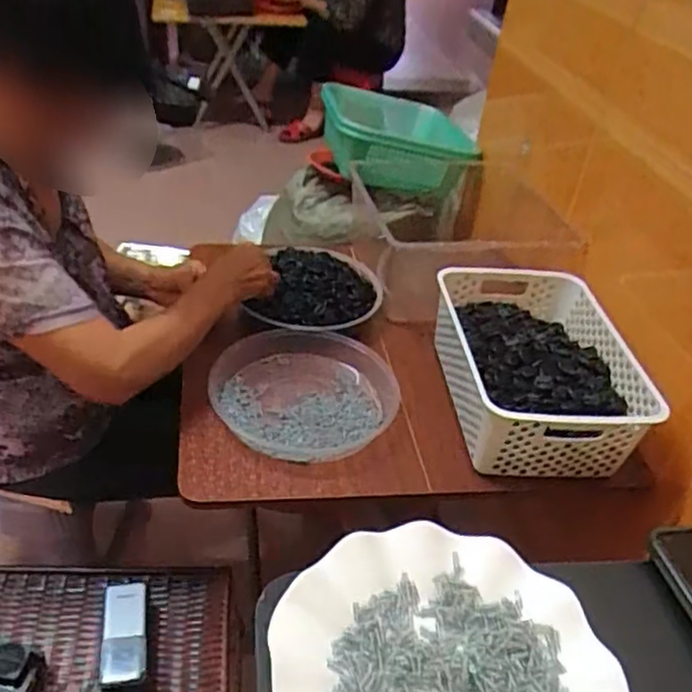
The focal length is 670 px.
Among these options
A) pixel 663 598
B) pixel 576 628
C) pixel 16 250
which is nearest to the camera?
pixel 576 628

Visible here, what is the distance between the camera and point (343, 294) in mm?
993

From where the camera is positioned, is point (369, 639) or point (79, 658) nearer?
point (369, 639)

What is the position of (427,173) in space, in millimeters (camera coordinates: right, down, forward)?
(169, -360, 1442)

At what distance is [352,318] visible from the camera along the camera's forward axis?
3.165ft

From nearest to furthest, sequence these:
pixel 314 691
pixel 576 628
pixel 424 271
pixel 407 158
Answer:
pixel 314 691
pixel 576 628
pixel 424 271
pixel 407 158

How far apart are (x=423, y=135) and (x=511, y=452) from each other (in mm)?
1040

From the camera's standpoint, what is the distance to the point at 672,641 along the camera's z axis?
17.03 inches

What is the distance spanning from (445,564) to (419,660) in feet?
0.220

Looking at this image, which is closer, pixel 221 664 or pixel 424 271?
pixel 221 664

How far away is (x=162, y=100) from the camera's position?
764 millimetres

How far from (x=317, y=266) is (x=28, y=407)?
1.523 ft

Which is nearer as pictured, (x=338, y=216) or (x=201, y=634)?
(x=201, y=634)

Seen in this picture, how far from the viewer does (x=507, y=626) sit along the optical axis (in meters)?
0.383

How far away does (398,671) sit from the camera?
0.359 meters

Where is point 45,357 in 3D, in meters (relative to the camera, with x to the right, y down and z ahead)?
(-0.337, 0.012, 0.732)

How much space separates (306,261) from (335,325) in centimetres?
14.4

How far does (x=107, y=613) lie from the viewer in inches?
30.47

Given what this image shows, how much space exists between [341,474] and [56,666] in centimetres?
41.6

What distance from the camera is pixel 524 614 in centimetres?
39.6

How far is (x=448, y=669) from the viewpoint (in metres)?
0.363

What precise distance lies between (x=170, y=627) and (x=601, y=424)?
0.571 m

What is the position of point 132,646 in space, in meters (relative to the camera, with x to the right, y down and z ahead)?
(-0.249, 0.351, 0.744)
